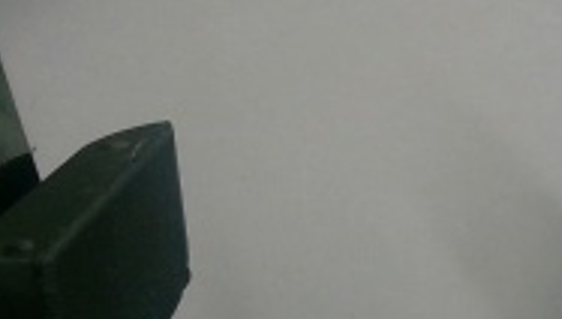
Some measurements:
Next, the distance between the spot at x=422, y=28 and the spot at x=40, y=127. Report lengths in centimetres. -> I get 13.6 cm.
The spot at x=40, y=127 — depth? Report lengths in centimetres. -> 24.0 cm.
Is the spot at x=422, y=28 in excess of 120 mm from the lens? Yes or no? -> yes
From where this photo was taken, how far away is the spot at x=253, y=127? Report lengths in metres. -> Roughly 0.196 m from the viewpoint.
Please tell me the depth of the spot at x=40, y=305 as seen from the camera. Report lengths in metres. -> Close to 0.068 m.
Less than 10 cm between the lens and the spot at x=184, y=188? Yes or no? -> no
